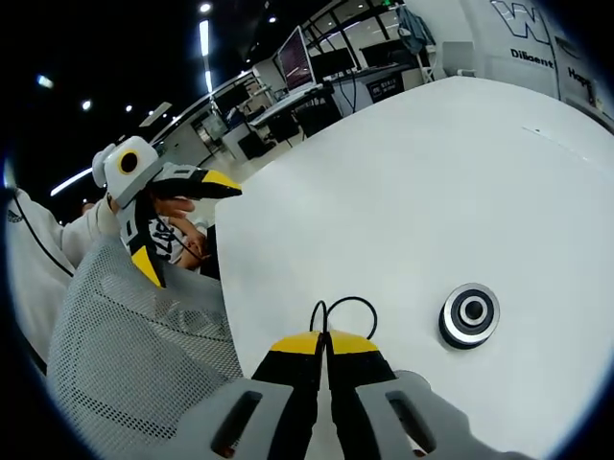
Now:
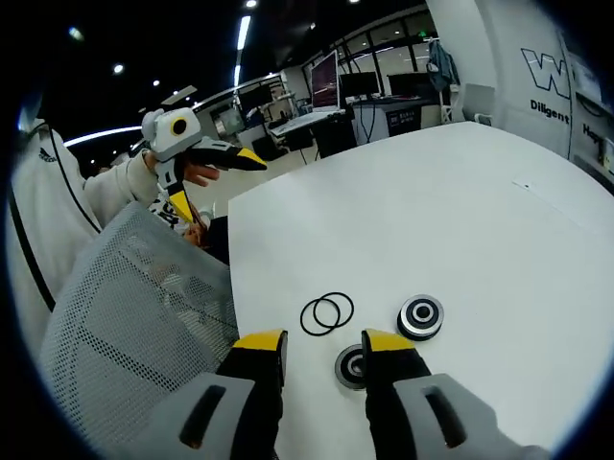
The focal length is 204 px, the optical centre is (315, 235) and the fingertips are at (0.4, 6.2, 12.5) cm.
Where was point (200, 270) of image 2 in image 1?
[191, 294]
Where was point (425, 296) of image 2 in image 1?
[473, 285]
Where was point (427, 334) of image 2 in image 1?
[480, 340]
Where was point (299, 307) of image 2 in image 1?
[307, 322]
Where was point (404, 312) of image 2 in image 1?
[448, 314]
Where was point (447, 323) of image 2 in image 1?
[502, 320]
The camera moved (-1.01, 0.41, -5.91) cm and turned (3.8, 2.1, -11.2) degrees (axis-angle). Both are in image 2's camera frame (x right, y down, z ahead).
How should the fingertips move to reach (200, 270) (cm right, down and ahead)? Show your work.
Same point in image 1: (191, 294)
Lens distortion: too large to triangulate
Depth by eye ≈ 25.4 cm
Right of the camera ≈ -16.3 cm
Down from the camera ≈ 5.0 cm
From the fingertips = (right, down, depth) - fingertips = (-16.3, 5.0, 25.4) - (0.4, 6.2, 12.5) = (-16.7, -1.2, 12.9) cm
Between the fingers? no
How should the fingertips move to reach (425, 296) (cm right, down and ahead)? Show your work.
Same point in image 1: (473, 285)
Lens distortion: too large to triangulate
Depth by eye ≈ 16.5 cm
Right of the camera ≈ 10.3 cm
Down from the camera ≈ 5.7 cm
From the fingertips = (right, down, depth) - fingertips = (10.3, 5.7, 16.5) - (0.4, 6.2, 12.5) = (9.9, -0.5, 4.0) cm
Between the fingers? no
